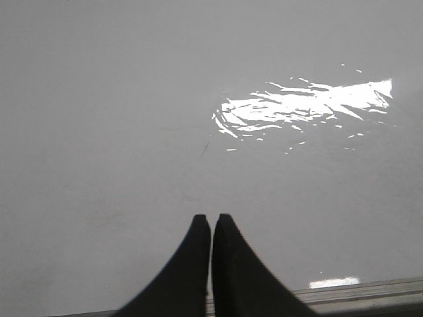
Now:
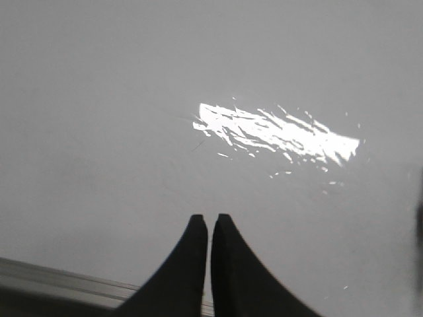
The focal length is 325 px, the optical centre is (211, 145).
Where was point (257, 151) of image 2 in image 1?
[264, 134]
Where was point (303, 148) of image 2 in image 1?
[308, 114]
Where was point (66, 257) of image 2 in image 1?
[117, 293]
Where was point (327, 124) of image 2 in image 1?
[326, 82]
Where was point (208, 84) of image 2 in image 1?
[196, 88]
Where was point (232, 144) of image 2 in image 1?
[237, 136]
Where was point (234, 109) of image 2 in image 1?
[229, 102]
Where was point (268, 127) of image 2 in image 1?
[266, 106]
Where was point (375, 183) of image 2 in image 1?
[397, 121]
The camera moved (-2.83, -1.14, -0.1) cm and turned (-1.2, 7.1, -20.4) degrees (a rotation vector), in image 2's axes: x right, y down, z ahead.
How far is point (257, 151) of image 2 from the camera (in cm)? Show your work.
Match in image 1: (264, 134)
Lens distortion: small
With the camera's turn undone = (264, 134) rotated by (1.2, -7.1, 20.4) degrees = (226, 139)
Shift in x = 226 - 257 = -31 px
Pixels from centre = 226 - 211 = 15 px
Depth = (focal length × move right - pixels from centre × move ahead) / shift = (325 × (-2.83) - 15 × (-0.1)) / (-31) = (-919.75 - (-1.5)) / (-31) = -918.25 / (-31) = 29.6 cm
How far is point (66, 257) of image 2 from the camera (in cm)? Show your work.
Match in image 1: (117, 293)
Lens distortion: small
With the camera's turn undone = (117, 293) rotated by (1.2, -7.1, 20.4) degrees = (26, 242)
Shift in x = 26 - 66 = -40 px
Pixels from centre = 26 - 211 = -185 px
Depth = (focal length × move right - pixels from centre × move ahead) / shift = (325 × (-2.83) - (-185) × (-0.1)) / (-40) = (-919.75 - 18.5) / (-40) = -938.25 / (-40) = 23.5 cm
